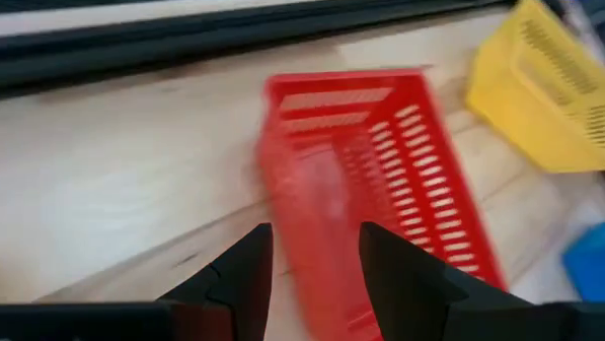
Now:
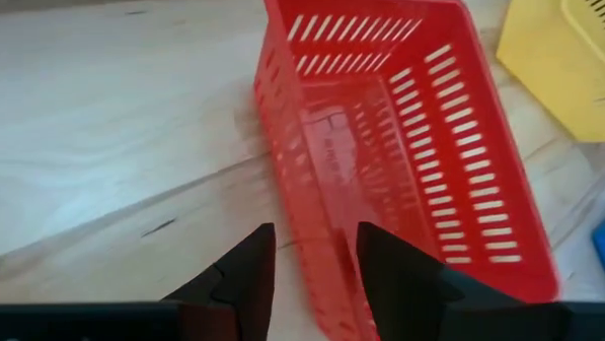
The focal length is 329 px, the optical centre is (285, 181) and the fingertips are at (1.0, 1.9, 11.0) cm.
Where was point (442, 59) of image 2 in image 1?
[410, 117]
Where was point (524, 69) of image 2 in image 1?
[492, 110]
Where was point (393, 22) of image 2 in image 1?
[369, 91]
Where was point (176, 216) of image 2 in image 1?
[197, 251]
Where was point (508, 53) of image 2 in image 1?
[477, 97]
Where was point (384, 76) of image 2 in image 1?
[364, 128]
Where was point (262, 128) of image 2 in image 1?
[264, 177]
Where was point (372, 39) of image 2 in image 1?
[353, 103]
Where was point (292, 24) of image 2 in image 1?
[287, 101]
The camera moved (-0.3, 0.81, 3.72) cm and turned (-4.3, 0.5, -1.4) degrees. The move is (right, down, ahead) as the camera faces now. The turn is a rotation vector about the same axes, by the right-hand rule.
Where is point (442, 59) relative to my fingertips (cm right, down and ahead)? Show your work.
Same point in image 1: (410, 117)
Lens distortion: small
Without the rotation = (410, 117) rotated by (4.3, -0.5, 1.4) degrees = (411, 94)
Shift in y = 94 - 59 = 35 px
Pixels from centre = 94 - 181 = -87 px
Depth = (focal length × move down - pixels from centre × move ahead) / shift = (329 × 0.81 - (-87) × 3.72) / 35 = (266.49 - (-323.64)) / 35 = 590.13 / 35 = 16.9 cm
Right of the camera = (x - centre x) × depth / focal length = (442 - 285) × 16.9 / 329 = 8.1 cm
Down from the camera = (y - centre y) × depth / focal length = (59 - 181) × 16.9 / 329 = -6.3 cm
From the fingertips = (right, down, depth) - fingertips = (8.1, -6.3, 16.9) - (1.0, 1.9, 11.0) = (7.1, -8.2, 5.9) cm
Between the fingers? no
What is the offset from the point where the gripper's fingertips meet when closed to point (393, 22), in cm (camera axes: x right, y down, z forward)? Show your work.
Same point in image 1: (369, 91)
Lens distortion: small
Without the rotation = (369, 91) rotated by (4.3, -0.5, 1.4) degrees = (370, 66)
Shift in y = 66 - 22 = 44 px
Pixels from centre = 66 - 181 = -115 px
Depth = (focal length × move down - pixels from centre × move ahead) / shift = (329 × 0.81 - (-115) × 3.72) / 44 = (266.49 - (-427.8)) / 44 = 694.29 / 44 = 15.8 cm
Right of the camera = (x - centre x) × depth / focal length = (393 - 285) × 15.8 / 329 = 5.2 cm
Down from the camera = (y - centre y) × depth / focal length = (22 - 181) × 15.8 / 329 = -7.6 cm
From the fingertips = (right, down, depth) - fingertips = (5.2, -7.6, 15.8) - (1.0, 1.9, 11.0) = (4.2, -9.5, 4.8) cm
Between the fingers? no
